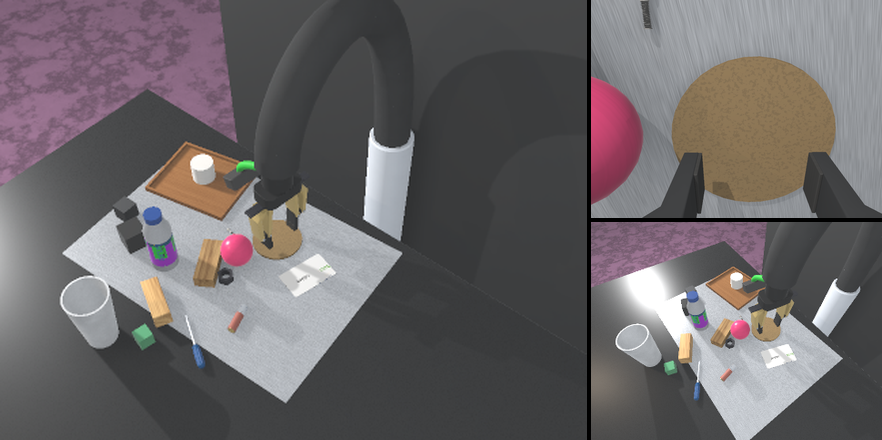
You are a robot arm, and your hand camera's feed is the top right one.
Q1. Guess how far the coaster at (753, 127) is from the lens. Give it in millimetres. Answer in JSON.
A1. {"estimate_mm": 121}

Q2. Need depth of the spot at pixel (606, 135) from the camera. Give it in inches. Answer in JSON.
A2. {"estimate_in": 3.2}

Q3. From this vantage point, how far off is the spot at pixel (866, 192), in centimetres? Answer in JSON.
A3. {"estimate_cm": 14.5}

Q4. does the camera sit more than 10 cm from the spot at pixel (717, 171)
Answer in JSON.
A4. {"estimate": true}

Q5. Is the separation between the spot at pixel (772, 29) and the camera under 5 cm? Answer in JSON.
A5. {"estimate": false}

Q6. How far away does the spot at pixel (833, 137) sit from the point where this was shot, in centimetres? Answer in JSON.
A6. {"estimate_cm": 12.4}

